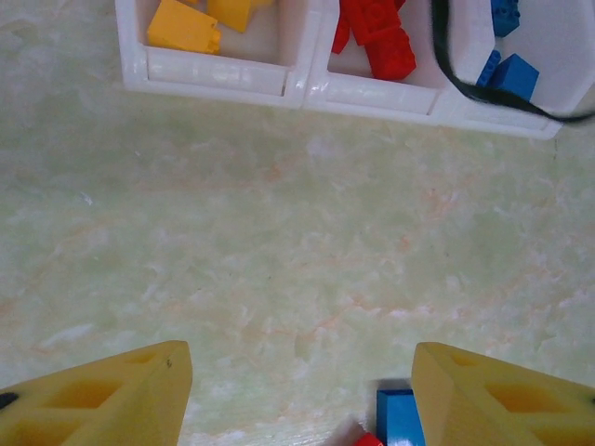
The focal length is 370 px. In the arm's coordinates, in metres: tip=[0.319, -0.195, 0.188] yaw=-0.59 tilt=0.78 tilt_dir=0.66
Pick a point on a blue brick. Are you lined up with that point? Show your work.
Blue brick: at (398, 418)
Where the gripper would land if lowered straight down: (229, 315)
Offset right in the picture: about 0.124 m
Offset up in the picture: about -0.071 m
Picture right, in the arm's axes = (cos(yaw), sin(yaw)) = (cos(-0.59), sin(-0.59)) = (0.831, -0.556)
Picture up, in the arm's axes = (-sin(yaw), cos(yaw)) = (0.556, 0.831)
Move = offset right * picture right + offset up * picture up = 0.124 * (0.831, -0.556) + (-0.071) * (0.556, 0.831) = (0.064, -0.128) m
New position = tip + move = (0.319, -0.195) + (0.064, -0.128) = (0.383, -0.323) m
Distance to move = sqrt(0.064^2 + (-0.128)^2) = 0.143 m
Lined up (within 0.02 m)? 0.143 >= 0.02, so no
